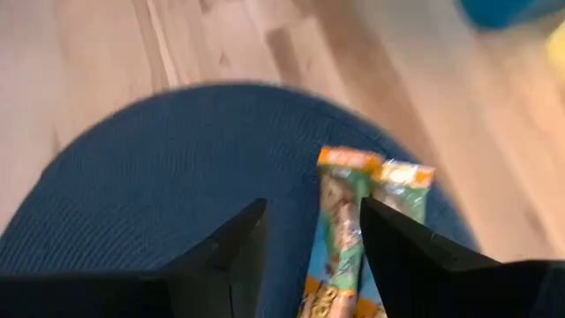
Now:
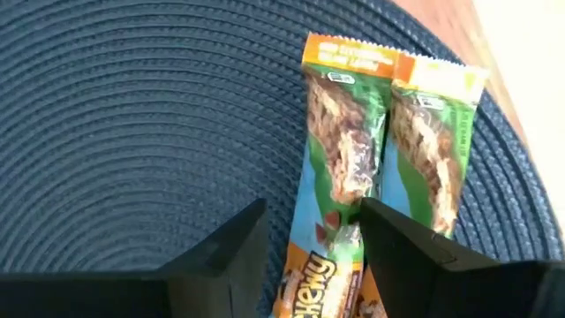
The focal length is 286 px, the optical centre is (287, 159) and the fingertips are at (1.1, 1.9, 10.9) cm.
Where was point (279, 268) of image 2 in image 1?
[299, 295]
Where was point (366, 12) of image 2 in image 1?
[356, 133]
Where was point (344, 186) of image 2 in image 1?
[343, 238]
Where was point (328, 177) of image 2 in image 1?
[333, 232]
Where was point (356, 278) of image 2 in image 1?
[350, 301]
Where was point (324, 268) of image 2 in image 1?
[330, 292]
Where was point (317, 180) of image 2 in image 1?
[326, 234]
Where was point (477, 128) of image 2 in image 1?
[427, 205]
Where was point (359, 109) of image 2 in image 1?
[352, 191]
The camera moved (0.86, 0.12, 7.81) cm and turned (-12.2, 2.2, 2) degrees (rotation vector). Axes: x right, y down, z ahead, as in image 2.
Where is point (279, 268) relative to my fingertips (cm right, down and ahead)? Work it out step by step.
Same point in image 1: (299, 295)
Lens distortion: small
Corrected for the turn = (299, 295) rotated by (12.2, -2.2, -2) degrees = (291, 226)
Shift in y = 226 - 268 = -42 px
Pixels from centre = 226 - 159 = 67 px
Depth = (focal length * move down - pixels from centre * move ahead) / shift = (286 * 0.12 - 67 * 7.81) / (-42) = (34.32 - 523.27) / (-42) = -488.95 / (-42) = 11.6 cm
Right of the camera = (x - centre x) * depth / focal length = (279 - 287) * 11.6 / 286 = -0.3 cm
Down from the camera = (y - centre y) * depth / focal length = (268 - 159) * 11.6 / 286 = 4.4 cm
Offset = (right, down, depth) - fingertips = (-0.3, 4.4, 11.6) - (1.1, 1.9, 10.9) = (-1.4, 2.5, 0.7) cm
Between the fingers? no
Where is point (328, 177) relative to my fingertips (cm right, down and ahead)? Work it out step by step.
Same point in image 1: (333, 232)
Lens distortion: small
Corrected for the turn = (333, 232) rotated by (12.2, -2.2, -2) degrees = (322, 168)
Shift in y = 168 - 177 = -9 px, too small to triangulate
Estimated depth: about 10.6 cm
Right of the camera = (x - centre x) * depth / focal length = (328 - 287) * 10.6 / 286 = 1.5 cm
Down from the camera = (y - centre y) * depth / focal length = (177 - 159) * 10.6 / 286 = 0.7 cm
Offset = (right, down, depth) - fingertips = (1.5, 0.7, 10.6) - (1.1, 1.9, 10.9) = (0.4, -1.2, -0.3) cm
Between the fingers? maybe
